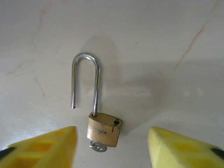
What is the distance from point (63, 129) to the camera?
8.4 centimetres

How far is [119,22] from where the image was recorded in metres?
0.090

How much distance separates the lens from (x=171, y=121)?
11.1 cm

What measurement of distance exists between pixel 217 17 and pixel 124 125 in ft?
0.334

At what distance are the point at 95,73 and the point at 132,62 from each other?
1.26 inches

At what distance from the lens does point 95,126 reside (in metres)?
0.123

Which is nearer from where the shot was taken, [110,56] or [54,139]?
[54,139]

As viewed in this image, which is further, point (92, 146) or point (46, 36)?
point (92, 146)

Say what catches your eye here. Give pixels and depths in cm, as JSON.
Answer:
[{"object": "padlock", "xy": [103, 131], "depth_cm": 12.1}, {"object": "key", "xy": [98, 147], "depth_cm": 13.9}]

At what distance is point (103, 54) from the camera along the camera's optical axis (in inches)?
4.03

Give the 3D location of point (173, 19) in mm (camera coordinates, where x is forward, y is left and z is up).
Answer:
(81, -37, 38)

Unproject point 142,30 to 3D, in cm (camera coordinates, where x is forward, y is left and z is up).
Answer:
(8.8, -2.0, 3.4)

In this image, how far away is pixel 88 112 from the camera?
132 mm

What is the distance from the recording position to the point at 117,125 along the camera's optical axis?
0.118 meters

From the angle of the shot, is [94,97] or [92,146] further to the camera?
[92,146]

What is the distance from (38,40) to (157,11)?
0.093 meters

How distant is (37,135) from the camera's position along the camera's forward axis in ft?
0.575

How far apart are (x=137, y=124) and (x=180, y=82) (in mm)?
52
